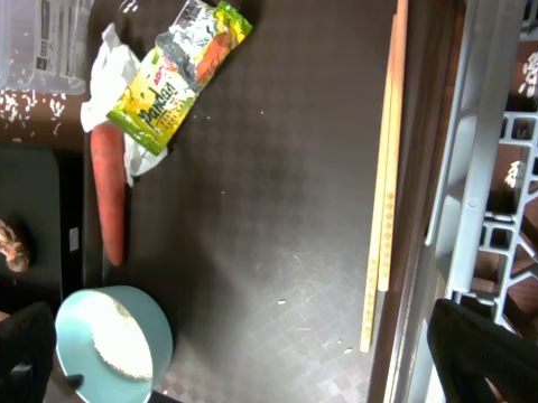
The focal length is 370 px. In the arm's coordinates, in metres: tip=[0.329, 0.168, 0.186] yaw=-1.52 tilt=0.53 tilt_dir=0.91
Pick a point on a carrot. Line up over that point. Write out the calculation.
Carrot: at (107, 136)
Where the gripper would land: (349, 225)
Offset right in the picture ≈ -0.208 m
Offset up in the picture ≈ 0.069 m
Picture right, in the arm's axes = (cos(yaw), sin(yaw)) = (cos(-1.52), sin(-1.52)) = (0.051, -0.999)
Picture up, in the arm's axes = (-sin(yaw), cos(yaw)) = (0.999, 0.051)
Move = offset right · picture right + offset up · picture up = -0.208 · (0.051, -0.999) + 0.069 · (0.999, 0.051) = (0.058, 0.211) m
Goal = tip + move = (0.329, 0.168) + (0.058, 0.211) = (0.387, 0.379) m
Distance to move = √(0.058² + 0.211²) = 0.219 m
Lined up before the move (within 0.02 m)? 0.219 ≥ 0.02, so no
